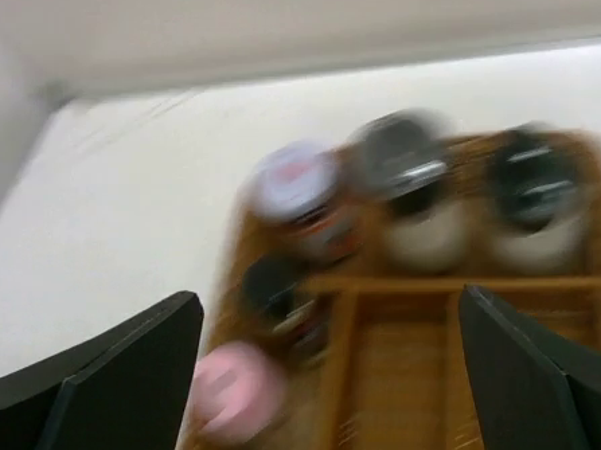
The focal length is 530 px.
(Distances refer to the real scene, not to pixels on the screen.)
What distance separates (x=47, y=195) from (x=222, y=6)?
0.314m

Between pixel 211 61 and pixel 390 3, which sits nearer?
pixel 390 3

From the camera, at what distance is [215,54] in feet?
2.293

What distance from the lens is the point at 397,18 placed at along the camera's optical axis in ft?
1.885

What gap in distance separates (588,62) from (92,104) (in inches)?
24.43

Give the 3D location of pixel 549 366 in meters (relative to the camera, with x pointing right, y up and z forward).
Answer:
(0.041, -0.023, 0.083)

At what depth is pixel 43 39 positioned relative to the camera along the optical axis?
76.4 cm

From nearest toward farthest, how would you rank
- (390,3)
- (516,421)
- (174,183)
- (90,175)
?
(516,421) → (390,3) → (174,183) → (90,175)

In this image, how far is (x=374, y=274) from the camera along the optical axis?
0.413 metres

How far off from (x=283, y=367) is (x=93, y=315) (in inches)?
9.21

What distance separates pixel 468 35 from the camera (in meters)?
0.557

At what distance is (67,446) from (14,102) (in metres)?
0.801

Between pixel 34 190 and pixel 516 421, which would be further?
pixel 34 190

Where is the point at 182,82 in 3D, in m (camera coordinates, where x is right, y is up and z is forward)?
(-0.152, 0.184, 0.699)

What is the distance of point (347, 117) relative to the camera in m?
0.558

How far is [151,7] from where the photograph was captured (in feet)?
2.173

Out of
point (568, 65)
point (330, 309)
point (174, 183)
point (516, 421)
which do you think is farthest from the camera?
point (174, 183)

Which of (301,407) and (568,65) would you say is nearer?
(301,407)

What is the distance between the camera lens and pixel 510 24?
54.0cm

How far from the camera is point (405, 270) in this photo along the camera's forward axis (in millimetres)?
400

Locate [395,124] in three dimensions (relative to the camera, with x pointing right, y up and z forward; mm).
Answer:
(62, 65, 338)

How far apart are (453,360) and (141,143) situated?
465mm
